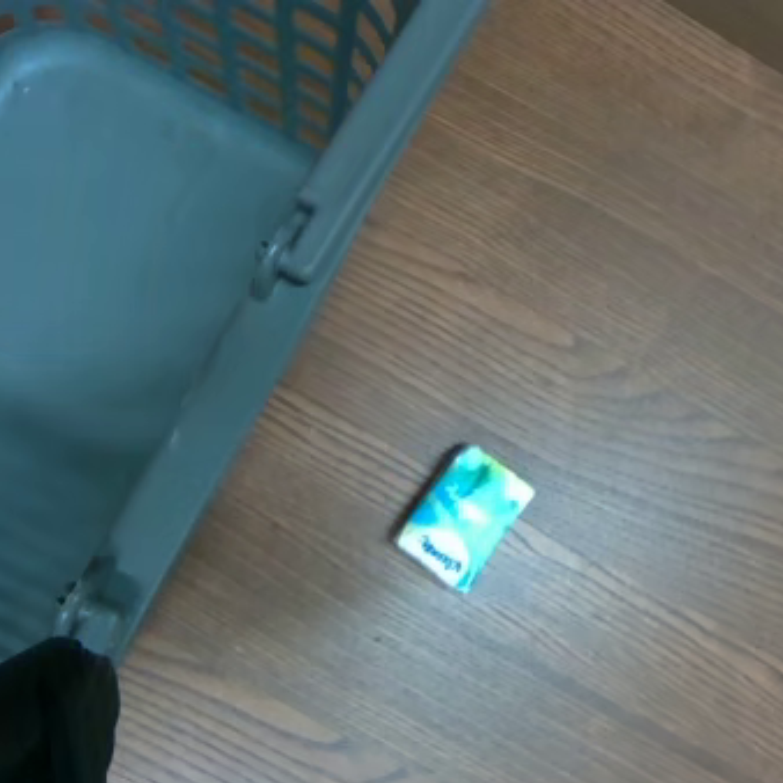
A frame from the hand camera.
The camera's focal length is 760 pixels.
Q1. To pick up the teal packet at <471, 506>, how wide is it across?
A) 253 millimetres
B) 49 millimetres
C) 147 millimetres
D) 85 millimetres
A1. B)

Q2. So how long's the teal packet at <471, 506>?
A) 74 millimetres
B) 50 millimetres
C) 109 millimetres
A2. A)

Q3. From the camera, how far is the teal packet at <471, 506>?
A) 435 millimetres
B) 1812 millimetres
C) 888 millimetres
A3. A)

